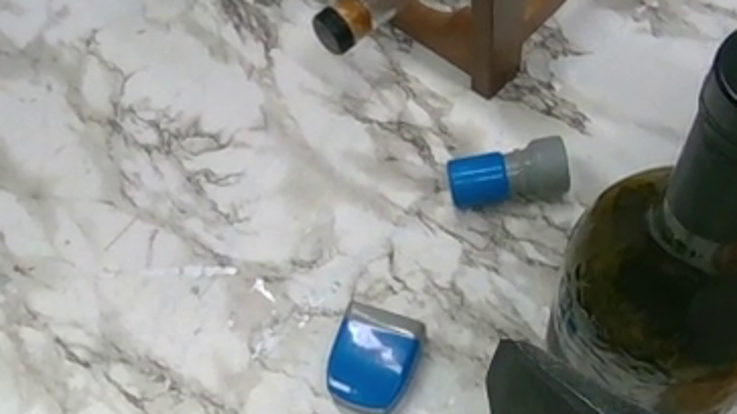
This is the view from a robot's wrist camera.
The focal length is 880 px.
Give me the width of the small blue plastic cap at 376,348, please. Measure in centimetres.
I'd put it at 4.3 centimetres.
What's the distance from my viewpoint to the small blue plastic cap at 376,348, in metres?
The depth is 0.460 metres.
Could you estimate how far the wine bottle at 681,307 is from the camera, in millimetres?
Depth: 254 millimetres.
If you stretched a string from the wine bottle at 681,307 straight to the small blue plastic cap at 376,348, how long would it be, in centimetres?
Somewhere around 21.8 centimetres.
